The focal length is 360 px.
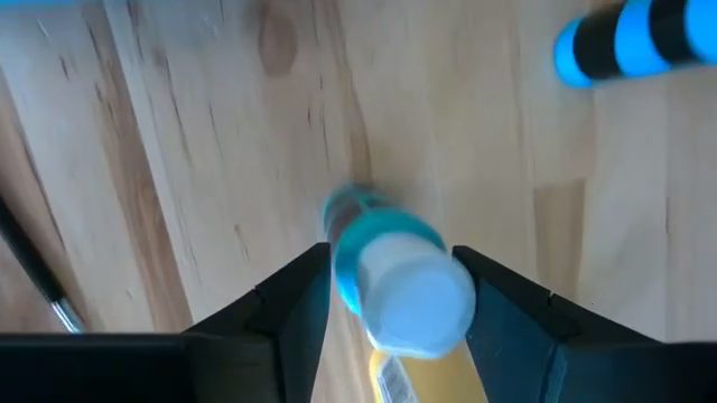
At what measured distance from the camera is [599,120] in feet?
0.624

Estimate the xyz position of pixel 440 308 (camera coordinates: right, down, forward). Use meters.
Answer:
(0.018, 0.024, 0.083)

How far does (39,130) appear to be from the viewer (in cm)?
15.1

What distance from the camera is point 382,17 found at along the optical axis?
16.4cm

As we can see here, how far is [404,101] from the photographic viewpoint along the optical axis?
0.173 m

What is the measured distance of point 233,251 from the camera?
6.79 inches

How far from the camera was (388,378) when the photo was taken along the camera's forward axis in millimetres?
164

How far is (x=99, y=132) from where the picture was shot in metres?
0.154

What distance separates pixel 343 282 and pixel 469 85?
0.403 ft

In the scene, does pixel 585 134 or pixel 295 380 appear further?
pixel 585 134

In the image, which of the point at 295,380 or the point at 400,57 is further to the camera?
the point at 400,57

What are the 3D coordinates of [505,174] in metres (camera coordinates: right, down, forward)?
(0.075, -0.016, 0.187)

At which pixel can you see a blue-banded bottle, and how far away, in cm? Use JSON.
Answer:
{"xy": [385, 263], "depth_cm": 8.5}

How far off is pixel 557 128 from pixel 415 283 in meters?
0.150

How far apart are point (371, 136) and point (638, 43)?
11.1 cm

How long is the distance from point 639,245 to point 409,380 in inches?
6.29

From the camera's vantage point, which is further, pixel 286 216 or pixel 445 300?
pixel 286 216

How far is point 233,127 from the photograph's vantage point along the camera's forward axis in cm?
16.3
